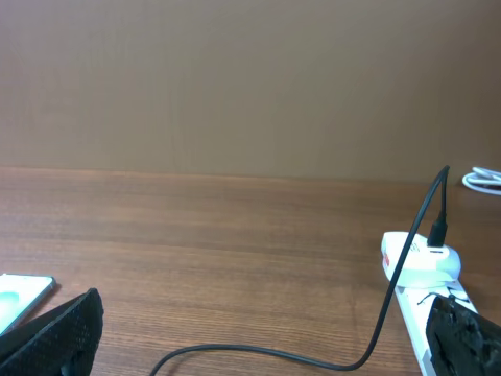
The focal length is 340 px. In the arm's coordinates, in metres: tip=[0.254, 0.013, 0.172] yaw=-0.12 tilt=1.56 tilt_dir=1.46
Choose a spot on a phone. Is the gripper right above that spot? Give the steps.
Phone: at (8, 298)
Going straight down, the gripper lands: below the image
Gap right in the image ≈ -0.262 m
Gap up in the image ≈ 0.186 m
Image right, in the arm's axes = (cos(yaw), sin(yaw)) = (cos(-0.12), sin(-0.12)) = (0.993, -0.120)
Image up, in the arm's axes = (-sin(yaw), cos(yaw)) = (0.120, 0.993)
Move = gap right · image right + gap up · image up = -0.262 · (0.993, -0.120) + 0.186 · (0.120, 0.993) = (-0.238, 0.216) m
Goal = tip + move = (0.254, 0.013) + (-0.238, 0.216) = (0.016, 0.229) m
Length of the move = √((-0.238)² + 0.216²) = 0.321 m
Lined up (within 0.02 m)? 0.321 ≥ 0.02, so no
